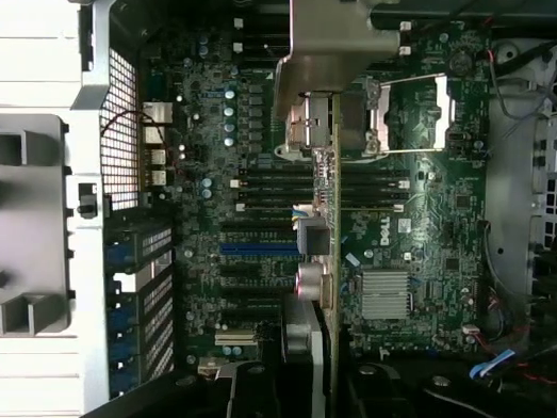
the circuit board at (430, 246)–the point at (422, 52) distance = 6.9 inches.
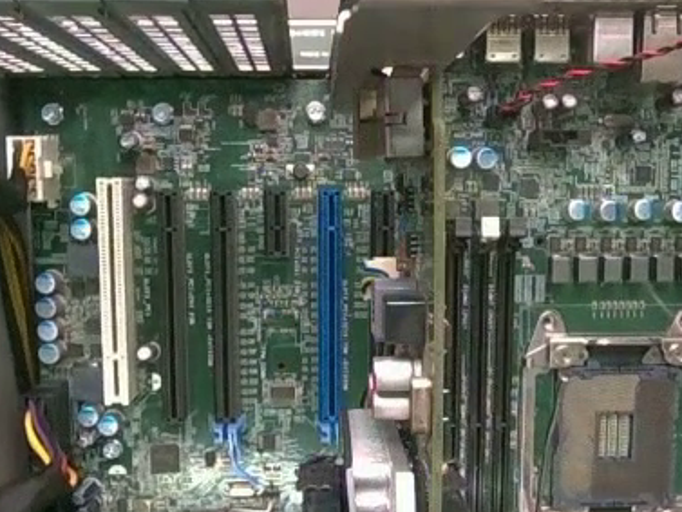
the point at (520, 216)–the motherboard at (628, 172) distance = 1.8 inches.
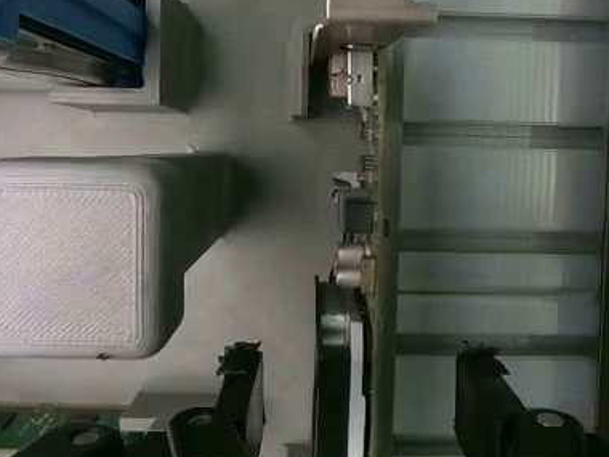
the gpu at (359, 265)–the point at (548, 186) distance = 4.3 inches.
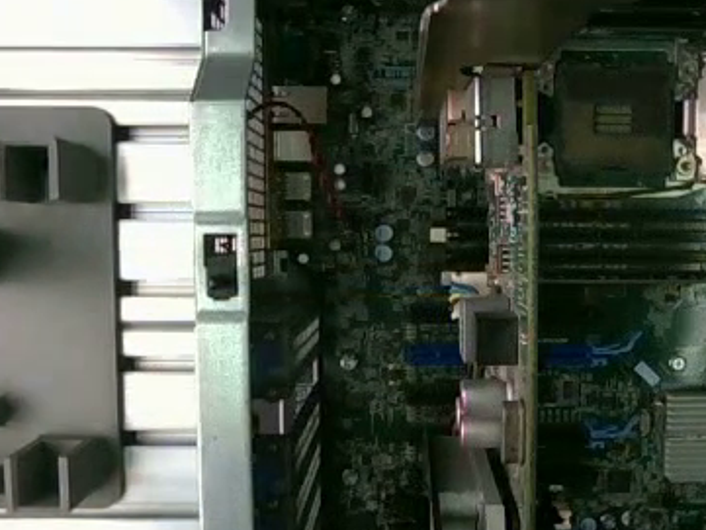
the point at (585, 321)–the point at (153, 26) distance = 10.4 inches.
